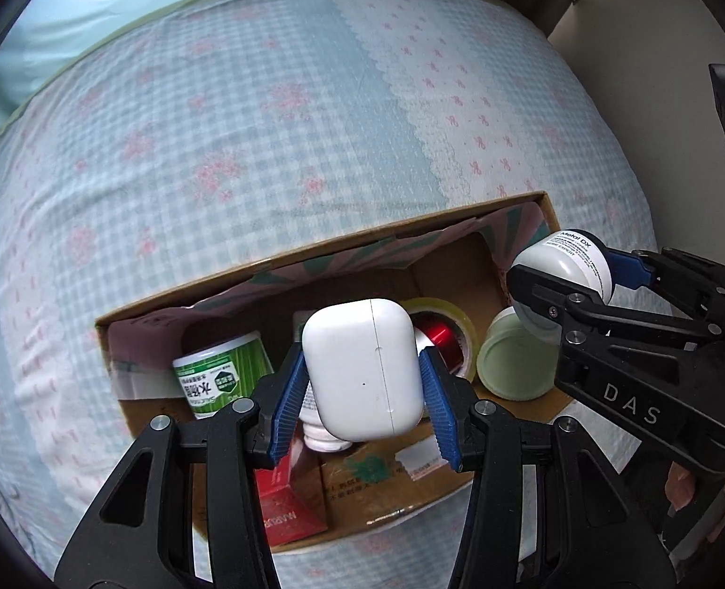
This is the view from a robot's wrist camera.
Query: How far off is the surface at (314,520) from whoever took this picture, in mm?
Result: ~125 millimeters
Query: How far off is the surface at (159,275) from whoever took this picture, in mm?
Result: ~206 millimeters
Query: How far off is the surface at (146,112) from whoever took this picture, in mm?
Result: ~202 millimeters
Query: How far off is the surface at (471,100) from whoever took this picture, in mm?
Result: ~279 millimeters
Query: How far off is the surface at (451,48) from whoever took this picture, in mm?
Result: ~283 millimeters
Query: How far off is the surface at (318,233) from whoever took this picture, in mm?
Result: ~236 millimeters
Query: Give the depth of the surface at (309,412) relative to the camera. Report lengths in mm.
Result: ~187 millimeters
